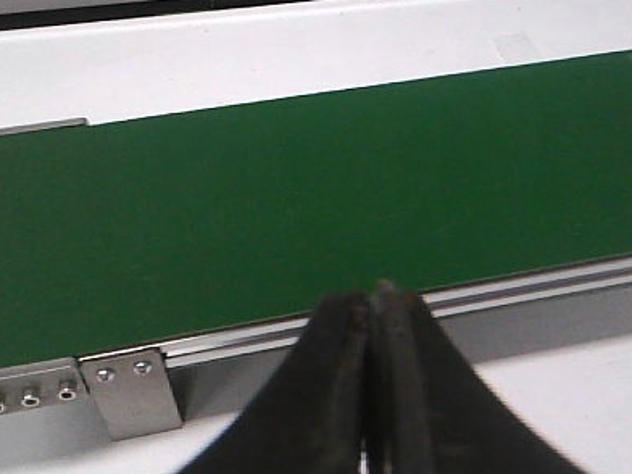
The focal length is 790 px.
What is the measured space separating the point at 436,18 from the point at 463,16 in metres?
0.022

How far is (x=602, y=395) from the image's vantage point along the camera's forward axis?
401 millimetres

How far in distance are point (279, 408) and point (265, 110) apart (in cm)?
37.3

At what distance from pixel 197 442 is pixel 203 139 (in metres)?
0.156

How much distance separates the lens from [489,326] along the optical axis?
43.1 cm

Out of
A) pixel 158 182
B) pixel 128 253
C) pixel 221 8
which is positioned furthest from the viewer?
pixel 221 8

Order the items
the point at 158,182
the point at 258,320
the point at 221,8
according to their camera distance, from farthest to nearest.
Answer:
the point at 221,8, the point at 158,182, the point at 258,320

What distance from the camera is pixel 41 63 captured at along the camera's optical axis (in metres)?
0.591

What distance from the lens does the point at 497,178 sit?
406 millimetres

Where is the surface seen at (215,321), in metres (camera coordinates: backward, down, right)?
(-0.358, 0.037, -0.044)

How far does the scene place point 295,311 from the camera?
0.359 meters

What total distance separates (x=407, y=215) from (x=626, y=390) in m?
0.142

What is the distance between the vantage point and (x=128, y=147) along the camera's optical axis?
1.420ft

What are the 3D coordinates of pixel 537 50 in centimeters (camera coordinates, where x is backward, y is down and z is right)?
(-58.2, -14.1, 16.8)

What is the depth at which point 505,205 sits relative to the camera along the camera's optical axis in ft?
1.290

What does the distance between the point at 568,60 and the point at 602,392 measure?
7.71 inches

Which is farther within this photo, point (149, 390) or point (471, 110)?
point (471, 110)

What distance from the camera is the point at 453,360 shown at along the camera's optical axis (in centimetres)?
9.5

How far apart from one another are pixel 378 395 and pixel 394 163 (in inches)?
12.38

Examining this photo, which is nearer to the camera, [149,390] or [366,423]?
[366,423]

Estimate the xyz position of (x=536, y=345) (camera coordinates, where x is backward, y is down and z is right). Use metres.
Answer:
(-0.421, 0.058, 0.117)

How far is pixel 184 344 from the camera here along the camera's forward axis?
0.356 metres

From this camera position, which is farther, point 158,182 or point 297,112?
point 297,112
